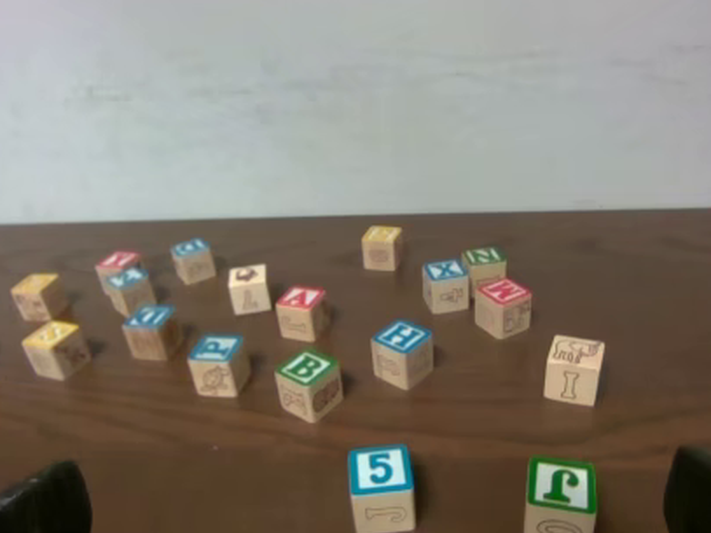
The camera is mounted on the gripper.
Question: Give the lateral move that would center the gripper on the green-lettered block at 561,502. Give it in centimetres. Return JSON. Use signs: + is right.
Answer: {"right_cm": 8.6}

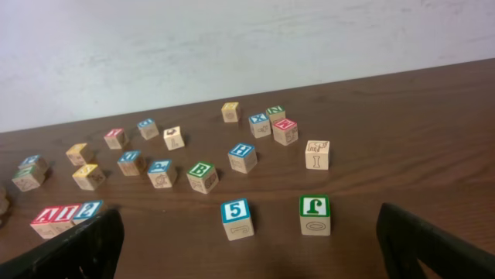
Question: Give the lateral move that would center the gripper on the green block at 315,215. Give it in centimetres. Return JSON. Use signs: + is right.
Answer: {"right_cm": 7.0}

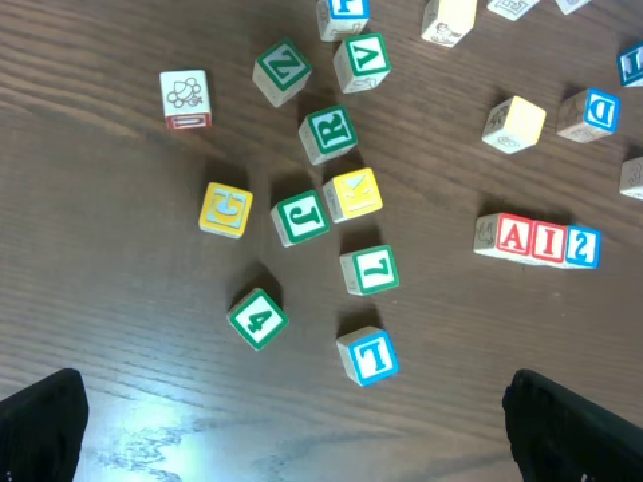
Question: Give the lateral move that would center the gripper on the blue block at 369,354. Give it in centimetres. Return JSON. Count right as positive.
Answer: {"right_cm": 5.3}

